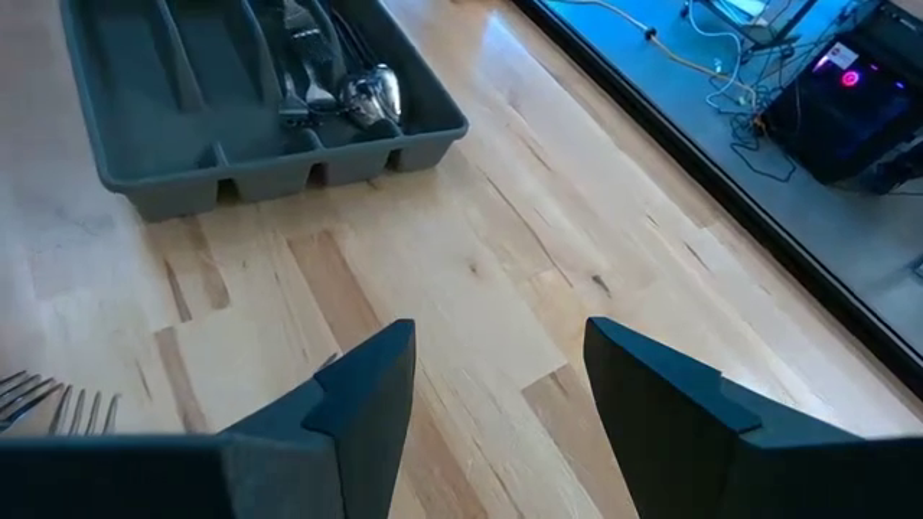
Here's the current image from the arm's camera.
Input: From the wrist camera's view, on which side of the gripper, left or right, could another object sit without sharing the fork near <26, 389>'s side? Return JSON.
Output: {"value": "right"}
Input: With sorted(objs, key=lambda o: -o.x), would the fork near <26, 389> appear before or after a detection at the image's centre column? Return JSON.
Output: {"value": "after"}
